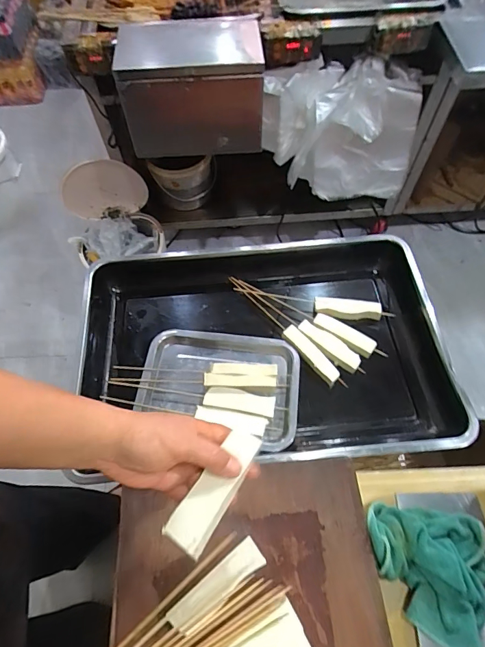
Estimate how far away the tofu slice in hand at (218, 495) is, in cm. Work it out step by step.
Endpoints: (246, 433), (179, 548)
True size ~ 12.4 cm
Size in pixels = sqrt((246 - 179)**2 + (548 - 433)**2) = 133 px
Focal length ~ 390 px
Depth = focal length * true size / size in pixels = 390 * 12.4 / 133 = 36.4 cm
